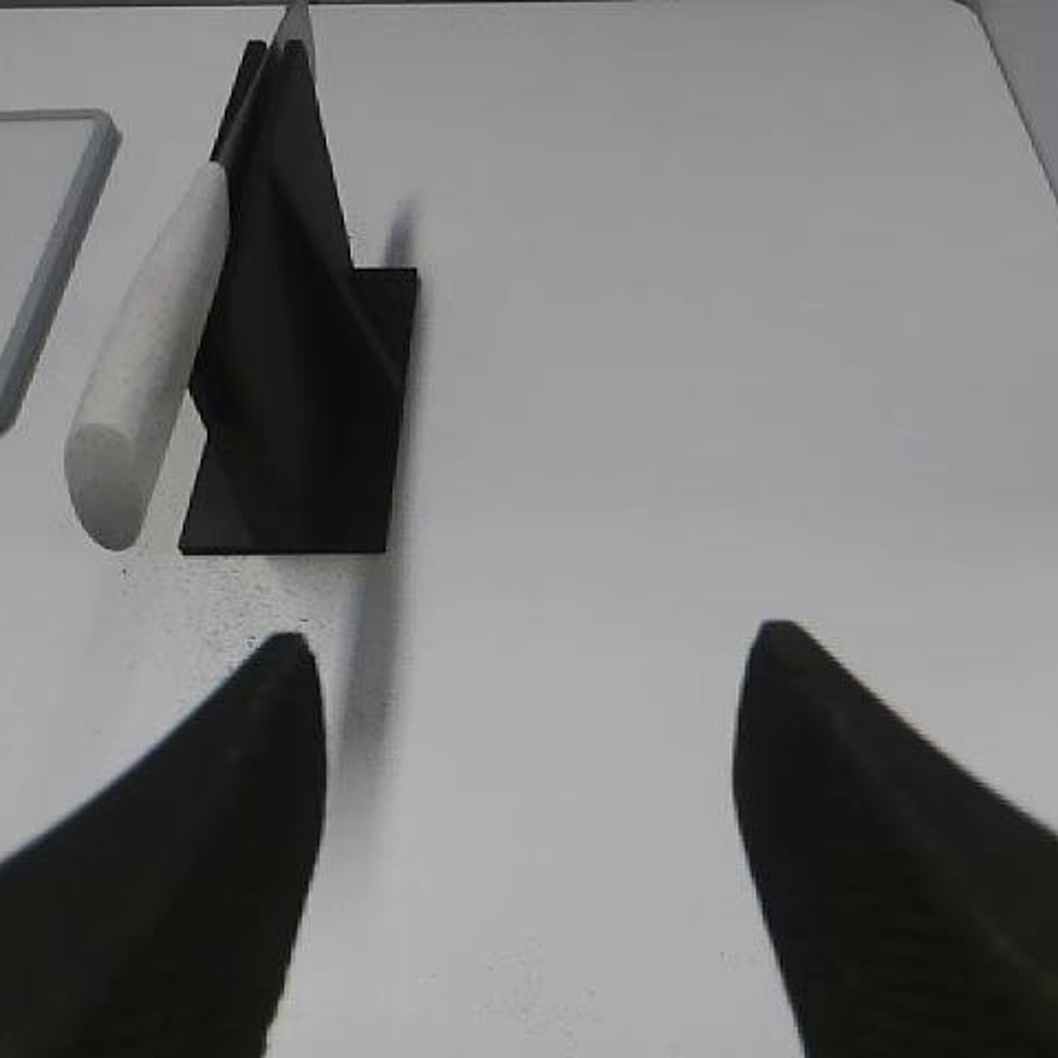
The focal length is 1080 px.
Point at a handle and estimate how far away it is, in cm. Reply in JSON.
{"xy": [150, 353], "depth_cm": 27.4}
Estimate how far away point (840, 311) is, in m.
0.480
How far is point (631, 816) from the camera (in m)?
0.348
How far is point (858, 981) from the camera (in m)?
0.084
